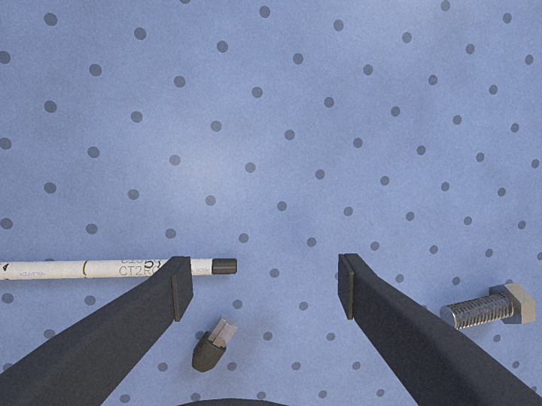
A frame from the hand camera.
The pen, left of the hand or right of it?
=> Left.
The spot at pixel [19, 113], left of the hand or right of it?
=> Left.
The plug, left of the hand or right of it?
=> Left.
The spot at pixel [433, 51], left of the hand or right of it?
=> Right.
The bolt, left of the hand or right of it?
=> Right.
